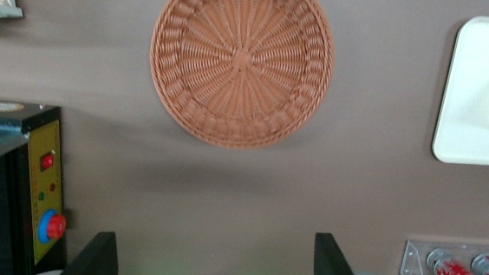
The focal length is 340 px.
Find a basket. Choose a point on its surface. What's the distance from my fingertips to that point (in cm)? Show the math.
Where the fingertips would meet: at (218, 238), depth ≈ 16.3 cm
Basket: at (242, 47), depth ≈ 57.4 cm
Ahead = object depth - fingertip depth = 57.4 - 16.3 = 41.1 cm
Right of the fingertips ≈ 1.0 cm
Down from the fingertips ≈ -19.4 cm
Distance = √(ahead² + right² + down²) = √(41.1² + 1.0² + (-19.4)²) = 45.5 cm
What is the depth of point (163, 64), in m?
0.550
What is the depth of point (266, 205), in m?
0.664
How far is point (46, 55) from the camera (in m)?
0.579
